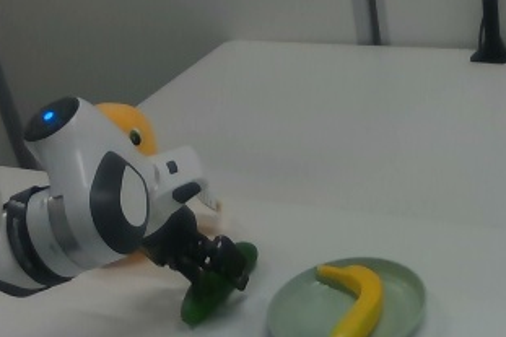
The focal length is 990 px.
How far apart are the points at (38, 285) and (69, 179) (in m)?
0.124
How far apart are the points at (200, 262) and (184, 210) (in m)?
0.075
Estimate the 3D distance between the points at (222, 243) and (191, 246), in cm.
3.9
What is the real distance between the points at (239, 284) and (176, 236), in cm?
12.9
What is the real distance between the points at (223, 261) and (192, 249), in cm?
4.1
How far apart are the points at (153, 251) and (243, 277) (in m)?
0.131
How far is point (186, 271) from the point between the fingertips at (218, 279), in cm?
4.4
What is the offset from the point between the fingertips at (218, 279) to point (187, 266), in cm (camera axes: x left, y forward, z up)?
4.1, 0.3, 1.7
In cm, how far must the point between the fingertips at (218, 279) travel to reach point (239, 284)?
4.7
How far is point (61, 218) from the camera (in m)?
0.998
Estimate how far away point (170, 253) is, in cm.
118.4
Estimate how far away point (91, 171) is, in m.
1.014
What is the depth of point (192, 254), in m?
1.219
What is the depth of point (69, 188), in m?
1.004
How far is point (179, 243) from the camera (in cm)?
118.1
